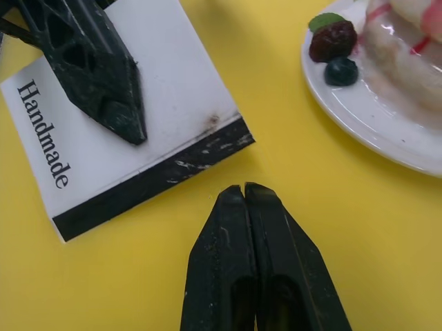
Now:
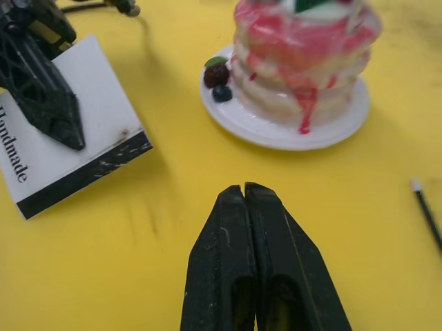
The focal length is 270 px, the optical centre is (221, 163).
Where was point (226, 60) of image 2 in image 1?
[346, 18]
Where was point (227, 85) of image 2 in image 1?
[351, 58]
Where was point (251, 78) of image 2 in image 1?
[413, 51]
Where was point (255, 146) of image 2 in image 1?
[386, 162]
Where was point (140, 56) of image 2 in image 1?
[210, 7]
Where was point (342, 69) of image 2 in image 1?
out of view
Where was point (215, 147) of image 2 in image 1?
[322, 156]
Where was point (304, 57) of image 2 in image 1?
out of view
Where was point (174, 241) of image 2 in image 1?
hidden
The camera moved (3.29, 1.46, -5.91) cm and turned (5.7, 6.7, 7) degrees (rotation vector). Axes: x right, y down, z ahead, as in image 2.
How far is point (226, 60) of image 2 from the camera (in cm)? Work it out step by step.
Match in image 1: (346, 18)
Lens distortion: small
Without the rotation = (346, 18) rotated by (-5.7, -6.7, -7) degrees = (290, 45)
Disparity in x = 290 - 226 = 64 px
Pixels from centre = 290 - 221 = 69 px
Depth = (focal length × move right - pixels from centre × move ahead) / disparity = (270 × 3.29 - 69 × (-5.91)) / 64 = (888.3 - (-407.79)) / 64 = 1296.09 / 64 = 20.3 cm
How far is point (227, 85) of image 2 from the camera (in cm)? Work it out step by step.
Match in image 1: (351, 58)
Lens distortion: small
Without the rotation = (351, 58) rotated by (-5.7, -6.7, -7) degrees = (300, 80)
Disparity in x = 300 - 227 = 73 px
Pixels from centre = 300 - 221 = 79 px
Depth = (focal length × move right - pixels from centre × move ahead) / disparity = (270 × 3.29 - 79 × (-5.91)) / 73 = (888.3 - (-466.89)) / 73 = 1355.19 / 73 = 18.6 cm
